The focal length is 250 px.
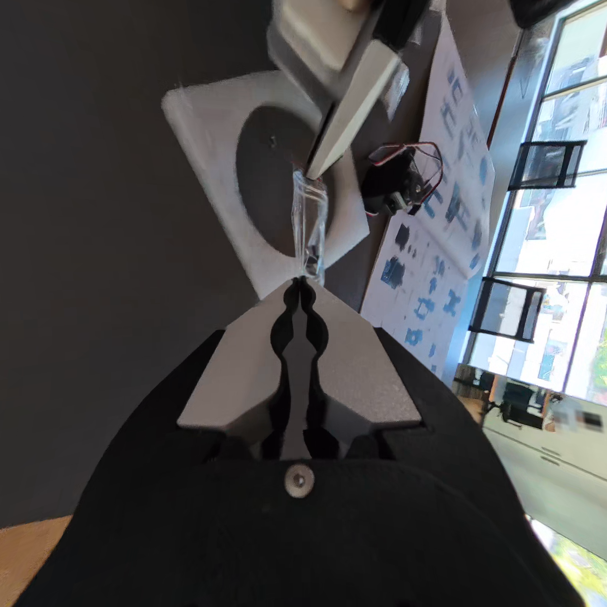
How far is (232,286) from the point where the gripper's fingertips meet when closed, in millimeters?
43

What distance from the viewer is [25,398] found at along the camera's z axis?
0.105 m

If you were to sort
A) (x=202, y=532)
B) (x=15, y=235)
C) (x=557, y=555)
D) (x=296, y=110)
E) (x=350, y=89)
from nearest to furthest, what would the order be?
(x=202, y=532), (x=15, y=235), (x=350, y=89), (x=296, y=110), (x=557, y=555)

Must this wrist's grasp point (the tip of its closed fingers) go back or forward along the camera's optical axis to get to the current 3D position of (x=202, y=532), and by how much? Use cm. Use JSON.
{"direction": "back", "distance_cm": 11.0}

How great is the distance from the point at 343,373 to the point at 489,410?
3591mm

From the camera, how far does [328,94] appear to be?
12.9 centimetres

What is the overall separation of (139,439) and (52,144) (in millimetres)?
118

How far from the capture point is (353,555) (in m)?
0.041

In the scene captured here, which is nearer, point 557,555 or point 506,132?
point 506,132

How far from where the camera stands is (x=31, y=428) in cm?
10.8

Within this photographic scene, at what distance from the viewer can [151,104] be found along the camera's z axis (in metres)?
0.118

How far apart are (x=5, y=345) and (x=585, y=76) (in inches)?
211.39

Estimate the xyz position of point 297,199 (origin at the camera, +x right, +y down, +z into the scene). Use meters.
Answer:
(-0.003, -0.060, 0.148)

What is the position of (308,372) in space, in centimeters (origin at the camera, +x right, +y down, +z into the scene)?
(0.4, 5.9, 21.8)

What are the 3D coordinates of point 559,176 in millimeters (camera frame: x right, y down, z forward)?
(2042, -1014, 2035)

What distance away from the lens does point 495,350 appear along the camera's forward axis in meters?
2.885

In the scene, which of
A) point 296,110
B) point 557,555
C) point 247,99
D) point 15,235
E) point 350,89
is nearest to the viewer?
point 15,235

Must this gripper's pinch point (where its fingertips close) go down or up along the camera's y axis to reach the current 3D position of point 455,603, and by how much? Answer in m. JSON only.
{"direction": "down", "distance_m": 0.057}

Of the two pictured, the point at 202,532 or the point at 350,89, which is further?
the point at 350,89

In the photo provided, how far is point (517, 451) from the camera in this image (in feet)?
9.703

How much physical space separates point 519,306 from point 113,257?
2.525 metres

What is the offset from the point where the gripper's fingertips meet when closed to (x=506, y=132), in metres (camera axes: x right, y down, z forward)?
(0.379, -0.305, 0.320)

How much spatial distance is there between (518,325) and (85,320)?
8.203ft

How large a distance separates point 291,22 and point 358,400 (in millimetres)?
156

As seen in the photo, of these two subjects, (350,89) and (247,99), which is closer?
(350,89)

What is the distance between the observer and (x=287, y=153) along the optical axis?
17.0 centimetres

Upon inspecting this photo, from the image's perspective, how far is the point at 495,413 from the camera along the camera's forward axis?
2.964 m
